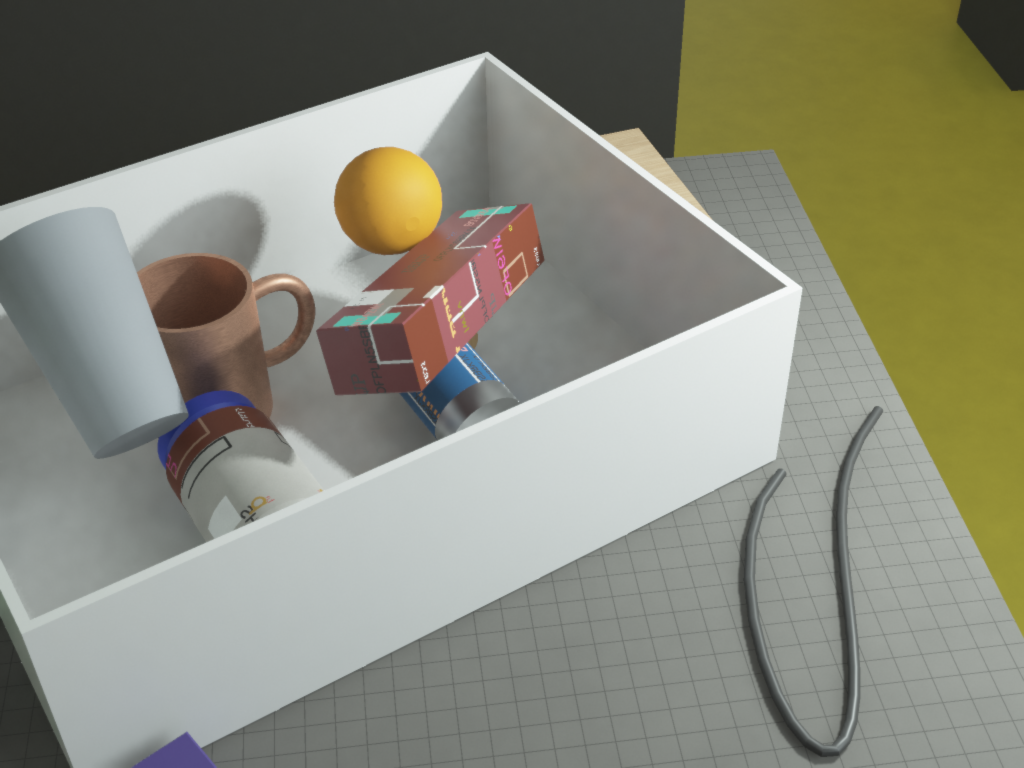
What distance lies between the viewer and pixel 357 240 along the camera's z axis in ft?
2.556

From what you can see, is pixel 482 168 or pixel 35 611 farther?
pixel 482 168

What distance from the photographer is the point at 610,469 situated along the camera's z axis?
2.284ft

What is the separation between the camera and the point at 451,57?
4.290 feet

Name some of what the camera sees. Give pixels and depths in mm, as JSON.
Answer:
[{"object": "box", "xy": [430, 302], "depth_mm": 689}]

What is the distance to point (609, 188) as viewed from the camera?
81.5 centimetres

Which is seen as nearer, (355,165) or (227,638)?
(227,638)

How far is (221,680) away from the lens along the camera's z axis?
622mm

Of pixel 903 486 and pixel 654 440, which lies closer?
pixel 654 440

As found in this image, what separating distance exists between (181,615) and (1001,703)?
0.380 metres

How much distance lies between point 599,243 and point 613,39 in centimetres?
52.8

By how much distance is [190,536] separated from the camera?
73.6 cm

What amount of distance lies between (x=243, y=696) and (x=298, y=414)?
0.212 metres

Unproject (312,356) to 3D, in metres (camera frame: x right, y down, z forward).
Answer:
(-0.122, -0.017, 0.847)

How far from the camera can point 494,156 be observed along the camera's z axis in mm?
926

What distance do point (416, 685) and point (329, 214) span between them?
0.343m

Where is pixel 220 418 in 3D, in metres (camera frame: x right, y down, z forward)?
(-0.150, 0.018, 0.713)

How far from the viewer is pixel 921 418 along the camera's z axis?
2127 millimetres
